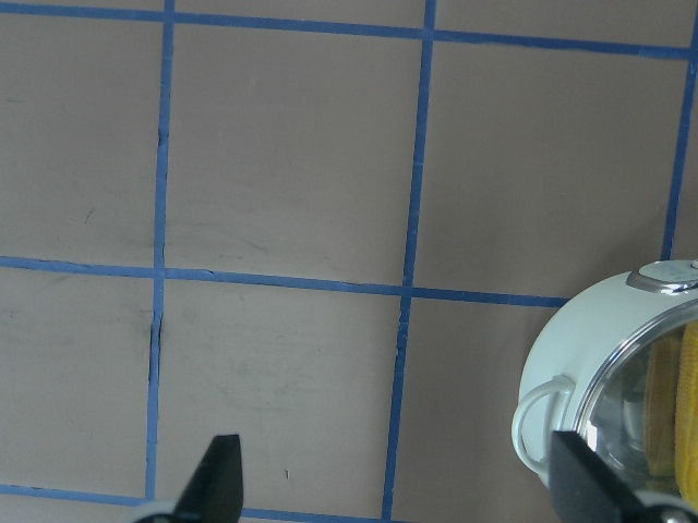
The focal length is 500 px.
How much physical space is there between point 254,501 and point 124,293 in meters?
0.245

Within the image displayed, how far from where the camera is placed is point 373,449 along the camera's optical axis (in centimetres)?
49.9

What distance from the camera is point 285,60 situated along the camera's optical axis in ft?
1.523

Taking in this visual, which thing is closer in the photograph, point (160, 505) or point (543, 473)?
point (543, 473)

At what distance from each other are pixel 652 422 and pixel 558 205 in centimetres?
21.1

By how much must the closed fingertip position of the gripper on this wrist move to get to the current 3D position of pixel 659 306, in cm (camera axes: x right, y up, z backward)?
(20.4, 2.6, -19.6)

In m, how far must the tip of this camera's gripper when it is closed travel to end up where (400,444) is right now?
0.361

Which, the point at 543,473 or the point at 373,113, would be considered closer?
the point at 543,473

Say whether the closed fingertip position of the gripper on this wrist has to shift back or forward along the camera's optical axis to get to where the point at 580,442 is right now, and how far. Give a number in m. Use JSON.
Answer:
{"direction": "back", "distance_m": 0.026}

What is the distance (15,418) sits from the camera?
0.505 m

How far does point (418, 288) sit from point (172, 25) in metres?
0.334

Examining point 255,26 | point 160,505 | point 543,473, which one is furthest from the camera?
point 160,505

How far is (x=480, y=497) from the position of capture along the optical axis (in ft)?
1.644

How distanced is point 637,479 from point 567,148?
0.302 meters

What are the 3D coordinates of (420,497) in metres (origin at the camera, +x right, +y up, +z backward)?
(0.066, -0.237, -0.503)

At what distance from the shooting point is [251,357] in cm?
49.3

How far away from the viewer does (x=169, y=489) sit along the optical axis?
509mm

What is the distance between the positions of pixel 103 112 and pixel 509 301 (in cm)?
42.4

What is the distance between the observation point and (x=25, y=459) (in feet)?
1.672

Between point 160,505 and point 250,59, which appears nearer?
point 250,59

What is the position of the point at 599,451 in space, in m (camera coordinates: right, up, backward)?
(0.219, -0.170, -0.448)

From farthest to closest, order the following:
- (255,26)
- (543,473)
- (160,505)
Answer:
1. (160,505)
2. (255,26)
3. (543,473)

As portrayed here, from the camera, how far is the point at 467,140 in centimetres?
46.8

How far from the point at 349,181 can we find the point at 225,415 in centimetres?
26.1

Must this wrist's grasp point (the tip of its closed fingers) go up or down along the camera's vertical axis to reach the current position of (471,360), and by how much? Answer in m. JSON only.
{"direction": "down", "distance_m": 0.038}

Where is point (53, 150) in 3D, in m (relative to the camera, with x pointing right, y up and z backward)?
(-0.285, 0.104, -0.478)

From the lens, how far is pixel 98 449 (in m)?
0.506
